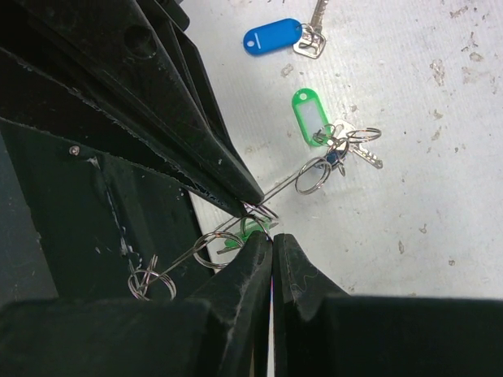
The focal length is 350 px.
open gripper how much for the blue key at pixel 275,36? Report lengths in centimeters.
Approximately 2.1 cm.

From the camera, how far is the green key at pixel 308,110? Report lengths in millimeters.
Looks like 290 mm.

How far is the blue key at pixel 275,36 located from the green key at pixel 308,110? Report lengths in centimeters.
The distance is about 6.5 cm.

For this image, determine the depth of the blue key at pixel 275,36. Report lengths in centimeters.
Approximately 28.3 cm.

